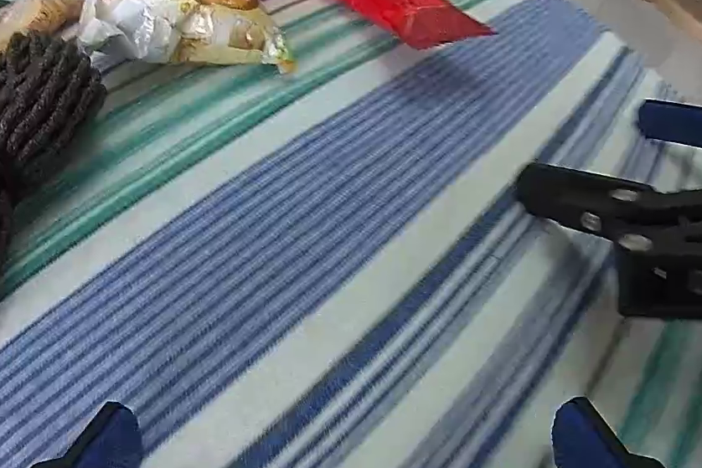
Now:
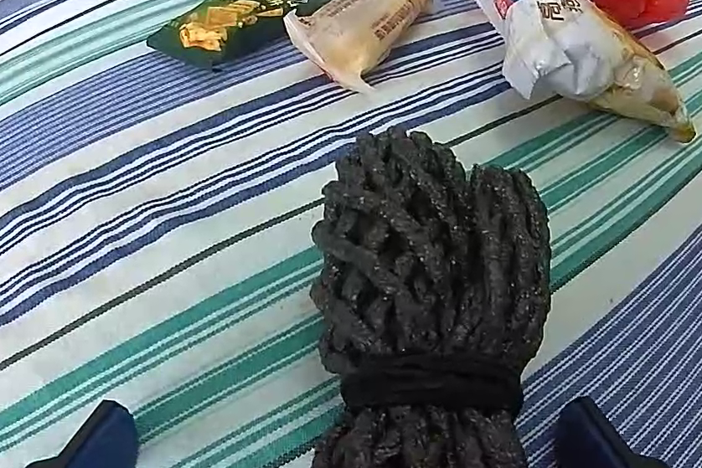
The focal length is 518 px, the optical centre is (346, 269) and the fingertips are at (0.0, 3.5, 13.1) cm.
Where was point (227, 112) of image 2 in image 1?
out of view
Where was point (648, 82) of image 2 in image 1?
[222, 27]
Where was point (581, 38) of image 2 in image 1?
[136, 7]
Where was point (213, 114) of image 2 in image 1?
out of view
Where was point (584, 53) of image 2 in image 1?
[139, 19]
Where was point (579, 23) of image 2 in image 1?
out of view
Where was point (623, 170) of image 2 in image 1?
[204, 114]
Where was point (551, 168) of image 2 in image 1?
[127, 128]
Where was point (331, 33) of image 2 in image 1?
out of view
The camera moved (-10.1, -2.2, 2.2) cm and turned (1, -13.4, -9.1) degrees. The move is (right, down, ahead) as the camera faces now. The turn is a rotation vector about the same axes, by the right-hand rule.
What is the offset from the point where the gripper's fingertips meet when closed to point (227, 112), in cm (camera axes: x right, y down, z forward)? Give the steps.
Match in image 1: out of view, so can't triangulate
Depth ≈ 17.9 cm
Right of the camera ≈ -4.4 cm
Down from the camera ≈ -5.7 cm
From the fingertips = (right, down, depth) − fingertips = (-4.4, -5.7, 17.9) − (0.0, 3.5, 13.1) = (-4.4, -9.2, 4.8) cm
Between the fingers? no
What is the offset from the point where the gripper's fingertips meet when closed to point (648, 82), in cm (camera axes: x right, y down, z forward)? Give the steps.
Match in image 1: (222, 27)
Lens distortion: too large to triangulate
Depth ≈ 15.7 cm
Right of the camera ≈ 11.1 cm
Down from the camera ≈ -6.9 cm
From the fingertips = (right, down, depth) − fingertips = (11.1, -6.9, 15.7) − (0.0, 3.5, 13.1) = (11.1, -10.4, 2.6) cm
Between the fingers? no
